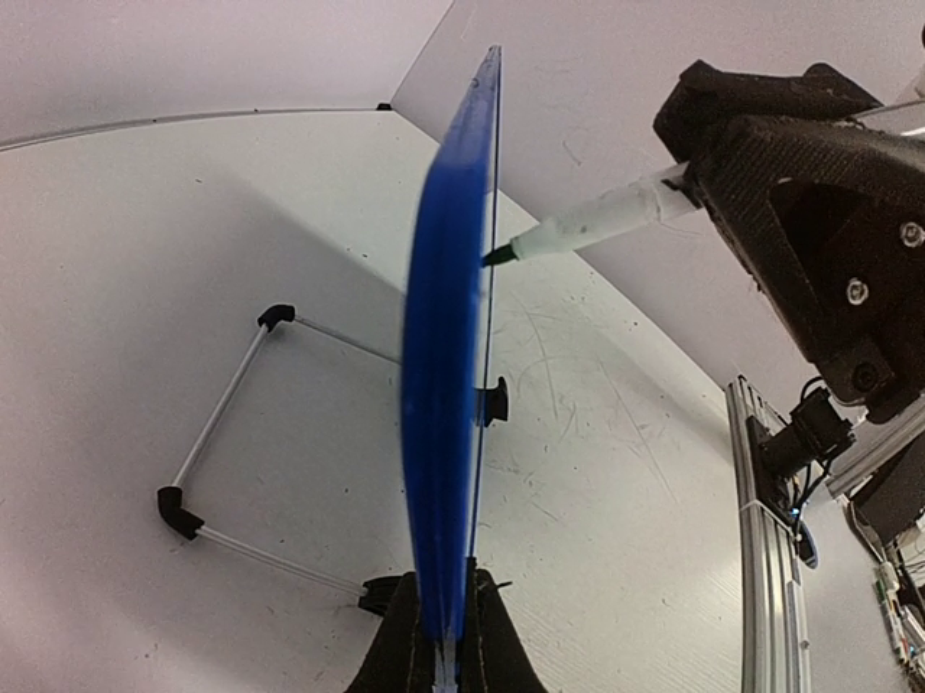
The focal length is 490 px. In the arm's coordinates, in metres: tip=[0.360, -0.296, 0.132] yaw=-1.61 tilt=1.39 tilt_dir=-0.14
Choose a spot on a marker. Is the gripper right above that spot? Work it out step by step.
Marker: at (656, 198)
Going straight down, the gripper lands at: (291, 680)
Gap right in the picture ≈ -0.001 m
Gap up in the picture ≈ 0.040 m
Picture right, in the arm's axes = (cos(yaw), sin(yaw)) = (cos(-1.61), sin(-1.61)) = (-0.039, -0.999)
Picture up, in the arm's axes = (-sin(yaw), cos(yaw)) = (0.999, -0.039)
Move = gap right · picture right + gap up · picture up = -0.001 · (-0.039, -0.999) + 0.040 · (0.999, -0.039) = (0.040, -0.001) m
Target = tip + move = (0.360, -0.296) + (0.040, -0.001) = (0.400, -0.297) m
Distance to move = √(0.040² + (-0.001)²) = 0.040 m
Lined up (within 0.02 m)? 0.040 ≥ 0.02, so no
